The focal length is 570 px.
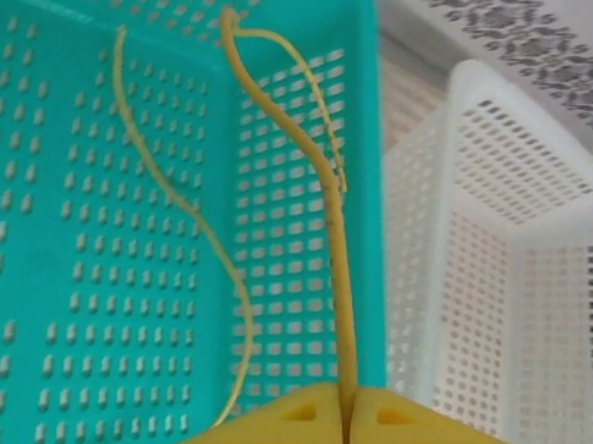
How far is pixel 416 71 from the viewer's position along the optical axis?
512 mm

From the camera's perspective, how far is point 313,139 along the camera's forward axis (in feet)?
1.02

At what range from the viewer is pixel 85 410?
0.28 metres

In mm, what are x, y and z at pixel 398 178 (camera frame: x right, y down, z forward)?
(74, -32, 402)

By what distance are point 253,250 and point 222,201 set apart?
1.60 inches

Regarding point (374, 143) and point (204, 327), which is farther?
point (204, 327)

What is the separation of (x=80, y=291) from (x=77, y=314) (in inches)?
0.44

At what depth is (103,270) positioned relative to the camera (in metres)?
0.30

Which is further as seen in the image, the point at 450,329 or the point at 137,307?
the point at 450,329

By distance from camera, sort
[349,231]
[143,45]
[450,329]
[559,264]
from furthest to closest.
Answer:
[559,264]
[450,329]
[143,45]
[349,231]

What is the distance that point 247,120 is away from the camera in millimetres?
349

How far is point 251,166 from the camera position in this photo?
0.34m

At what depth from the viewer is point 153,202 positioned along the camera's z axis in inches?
12.87

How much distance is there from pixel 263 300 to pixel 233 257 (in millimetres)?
37

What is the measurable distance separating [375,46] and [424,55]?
0.25m

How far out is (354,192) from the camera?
0.29 m

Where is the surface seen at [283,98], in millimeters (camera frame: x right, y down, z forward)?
(-7, -72, 332)
